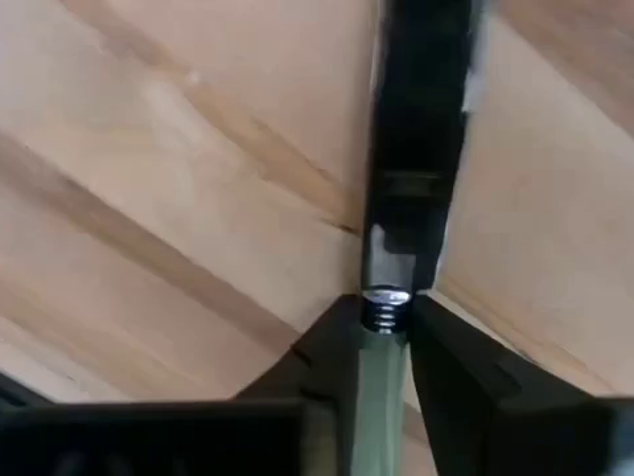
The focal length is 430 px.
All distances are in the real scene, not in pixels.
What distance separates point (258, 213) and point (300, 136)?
0.074ft

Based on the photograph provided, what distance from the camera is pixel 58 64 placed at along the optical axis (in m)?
0.096

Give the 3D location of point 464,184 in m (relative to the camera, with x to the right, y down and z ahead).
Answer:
(0.030, -0.011, 0.084)

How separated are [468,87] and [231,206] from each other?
0.058 meters

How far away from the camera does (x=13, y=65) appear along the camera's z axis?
99mm

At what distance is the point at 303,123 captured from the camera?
8.7 centimetres

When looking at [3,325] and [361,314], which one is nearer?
[361,314]

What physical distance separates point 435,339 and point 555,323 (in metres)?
0.036

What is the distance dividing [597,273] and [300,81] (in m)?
0.075

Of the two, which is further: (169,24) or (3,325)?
(3,325)

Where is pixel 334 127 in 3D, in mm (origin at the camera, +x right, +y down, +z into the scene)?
(4, -22, 86)

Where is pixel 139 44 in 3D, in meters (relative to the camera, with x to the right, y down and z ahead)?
(-0.036, -0.039, 0.090)

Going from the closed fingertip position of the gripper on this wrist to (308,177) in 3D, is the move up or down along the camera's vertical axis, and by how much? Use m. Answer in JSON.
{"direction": "up", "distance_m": 0.032}

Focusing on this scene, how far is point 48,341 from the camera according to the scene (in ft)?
0.459

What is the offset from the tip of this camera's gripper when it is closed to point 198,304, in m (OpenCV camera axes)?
(-0.051, -0.001, 0.010)

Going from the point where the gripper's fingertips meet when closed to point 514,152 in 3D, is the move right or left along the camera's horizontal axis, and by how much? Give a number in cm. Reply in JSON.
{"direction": "right", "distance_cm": 1.9}

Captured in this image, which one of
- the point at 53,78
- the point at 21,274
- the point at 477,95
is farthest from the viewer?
the point at 21,274

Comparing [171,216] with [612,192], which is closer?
[612,192]

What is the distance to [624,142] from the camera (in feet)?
0.250

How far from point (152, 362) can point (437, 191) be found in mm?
101

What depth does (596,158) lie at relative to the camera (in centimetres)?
7.8

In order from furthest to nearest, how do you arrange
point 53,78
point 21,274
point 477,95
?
point 21,274
point 53,78
point 477,95

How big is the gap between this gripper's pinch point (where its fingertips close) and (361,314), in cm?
1.7

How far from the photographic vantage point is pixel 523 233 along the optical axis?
89 millimetres

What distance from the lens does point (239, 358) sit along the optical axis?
4.91 inches

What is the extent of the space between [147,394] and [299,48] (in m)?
0.118

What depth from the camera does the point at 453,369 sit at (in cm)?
7.5
